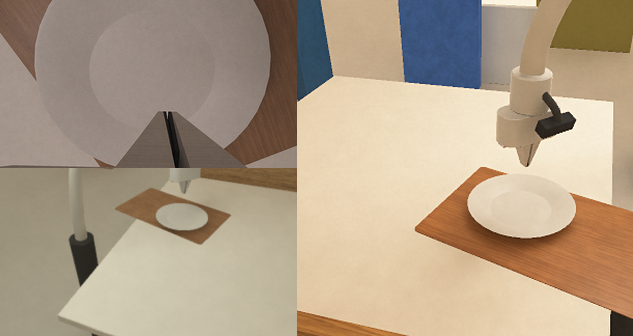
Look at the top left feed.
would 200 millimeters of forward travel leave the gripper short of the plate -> No.
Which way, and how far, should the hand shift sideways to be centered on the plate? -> Left 7 millimeters.
